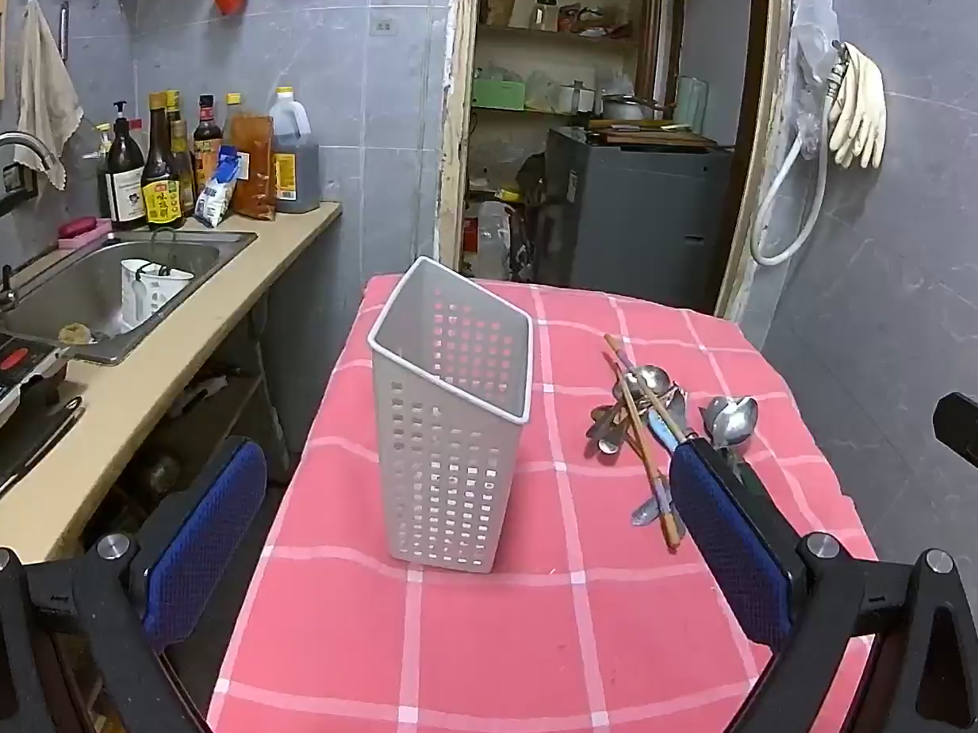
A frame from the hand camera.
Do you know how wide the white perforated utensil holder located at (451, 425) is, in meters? 0.07 m wide.
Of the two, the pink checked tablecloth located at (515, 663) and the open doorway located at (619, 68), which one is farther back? The open doorway is further.
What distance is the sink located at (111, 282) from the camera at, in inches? Depth: 29 in.
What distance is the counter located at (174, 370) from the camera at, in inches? Looks like 17 in.
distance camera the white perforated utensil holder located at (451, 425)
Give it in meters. That's 0.23 m.
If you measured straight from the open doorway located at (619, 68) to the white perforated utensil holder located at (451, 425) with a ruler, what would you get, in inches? The distance is about 90 in.
